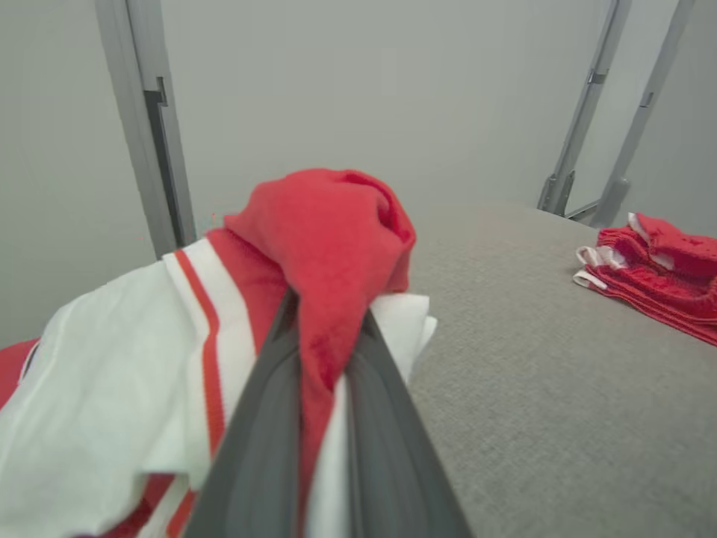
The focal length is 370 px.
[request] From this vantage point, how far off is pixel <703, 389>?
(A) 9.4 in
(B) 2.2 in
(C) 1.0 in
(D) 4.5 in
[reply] A
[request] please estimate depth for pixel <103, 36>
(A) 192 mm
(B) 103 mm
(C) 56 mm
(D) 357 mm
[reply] D
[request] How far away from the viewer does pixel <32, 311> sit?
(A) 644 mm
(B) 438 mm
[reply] B
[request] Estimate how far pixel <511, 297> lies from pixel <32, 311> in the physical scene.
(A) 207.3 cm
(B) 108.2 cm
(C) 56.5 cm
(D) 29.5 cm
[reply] C
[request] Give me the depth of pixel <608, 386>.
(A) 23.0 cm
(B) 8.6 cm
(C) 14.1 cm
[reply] A
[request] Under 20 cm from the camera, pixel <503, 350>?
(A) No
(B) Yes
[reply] A
